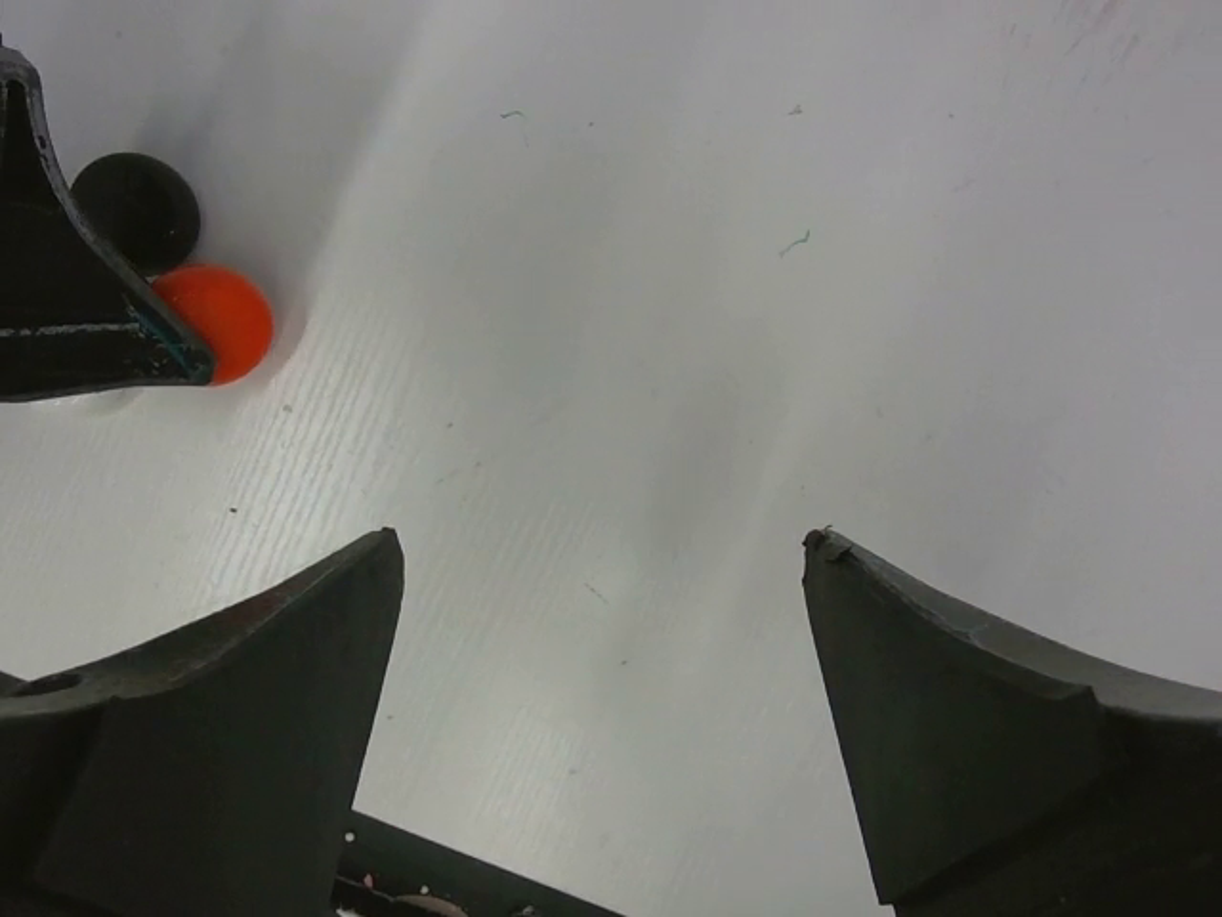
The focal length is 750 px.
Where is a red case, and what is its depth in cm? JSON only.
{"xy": [220, 321], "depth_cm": 28.4}
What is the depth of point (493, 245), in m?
0.321
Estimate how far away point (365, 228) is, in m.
0.317
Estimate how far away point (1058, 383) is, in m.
0.338
